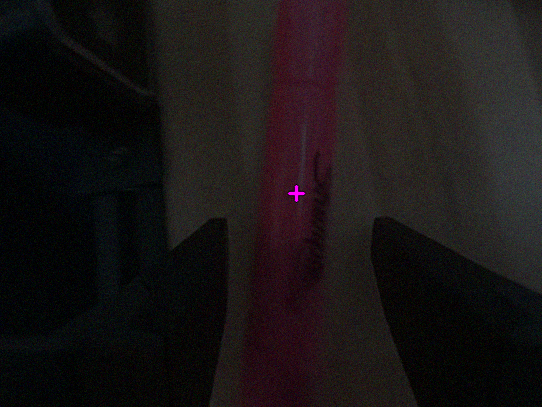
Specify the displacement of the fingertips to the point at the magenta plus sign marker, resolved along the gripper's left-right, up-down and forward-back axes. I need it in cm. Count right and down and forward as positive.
-0.2, -1.0, +0.1

